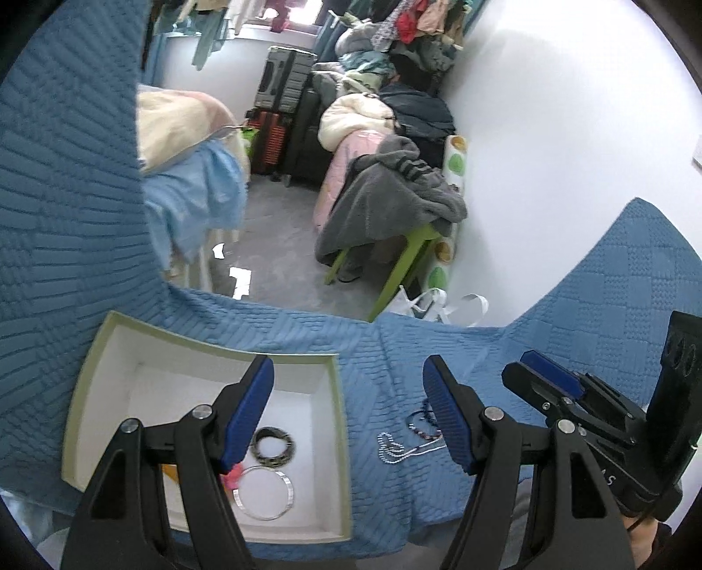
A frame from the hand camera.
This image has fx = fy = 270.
farther object (the surface at (535, 362) | the green stool): The green stool.
